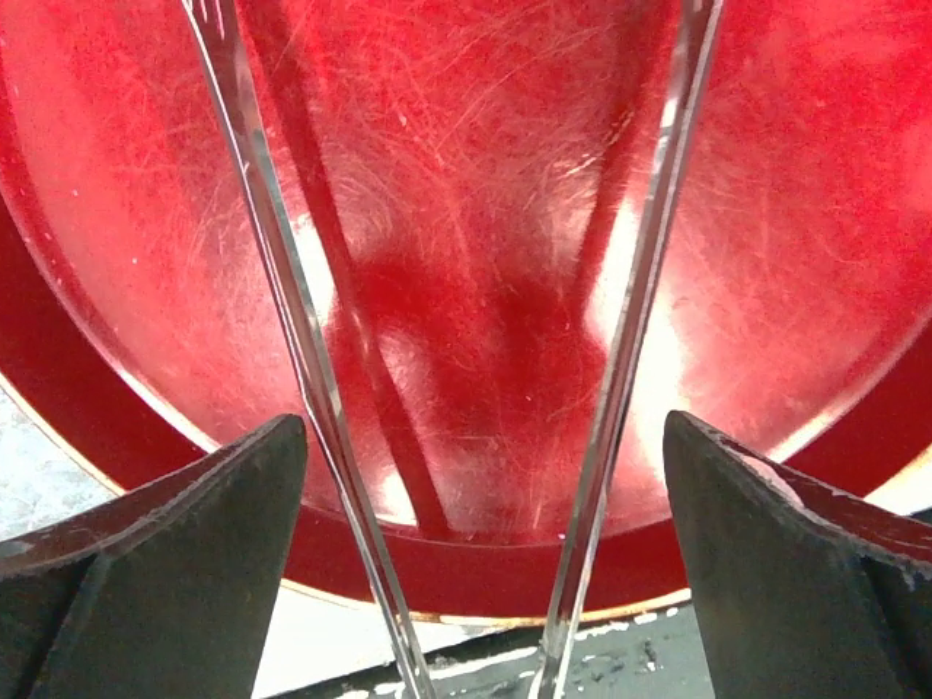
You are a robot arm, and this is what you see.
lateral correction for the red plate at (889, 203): right
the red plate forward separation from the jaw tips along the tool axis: 0.062 m
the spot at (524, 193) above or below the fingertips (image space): above
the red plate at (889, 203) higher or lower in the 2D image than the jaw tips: higher
